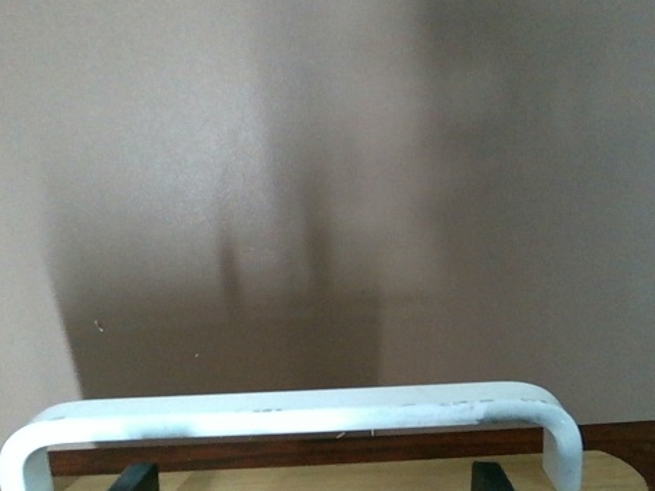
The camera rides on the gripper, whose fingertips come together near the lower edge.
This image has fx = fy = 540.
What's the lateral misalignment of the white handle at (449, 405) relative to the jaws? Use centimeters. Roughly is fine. Roughly 4 centimeters to the right for the white handle at (449, 405).
